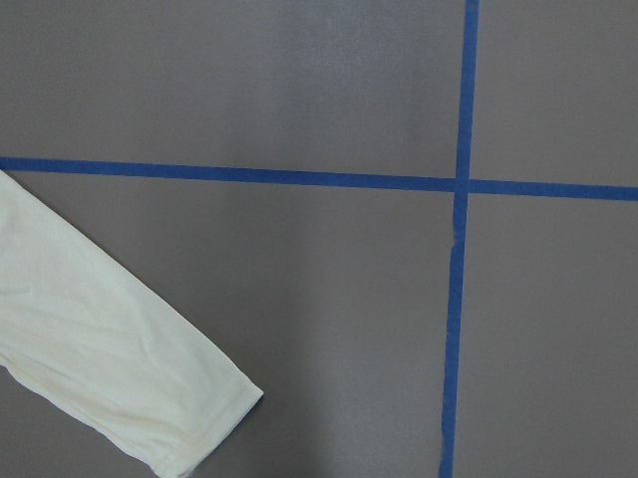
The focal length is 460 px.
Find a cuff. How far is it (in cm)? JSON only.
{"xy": [221, 422], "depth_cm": 33.8}
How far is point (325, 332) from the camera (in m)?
0.342
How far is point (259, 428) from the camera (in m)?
0.345
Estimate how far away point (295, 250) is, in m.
0.342
